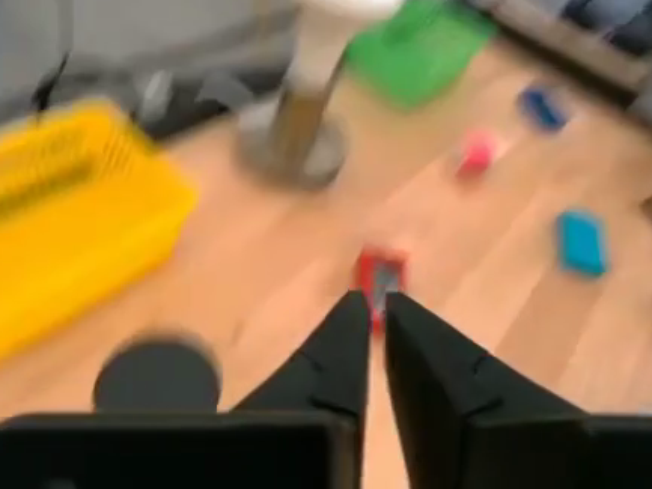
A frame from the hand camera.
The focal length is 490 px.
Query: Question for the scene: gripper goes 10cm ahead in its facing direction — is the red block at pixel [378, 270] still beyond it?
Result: Yes
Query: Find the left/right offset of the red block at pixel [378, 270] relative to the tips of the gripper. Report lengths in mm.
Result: 25 to the right
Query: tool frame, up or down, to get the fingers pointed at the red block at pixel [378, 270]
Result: down
